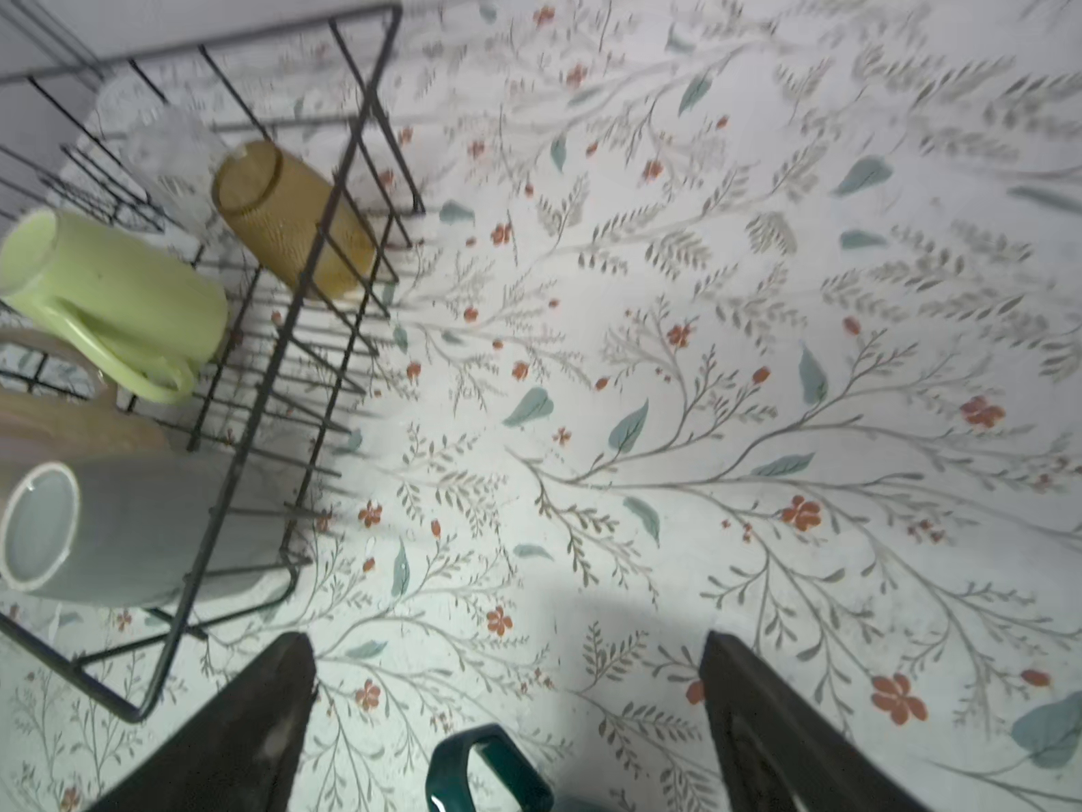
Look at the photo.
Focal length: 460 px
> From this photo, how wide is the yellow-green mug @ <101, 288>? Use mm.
76
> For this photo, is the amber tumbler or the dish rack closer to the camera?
amber tumbler
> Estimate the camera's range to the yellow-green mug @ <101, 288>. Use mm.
276
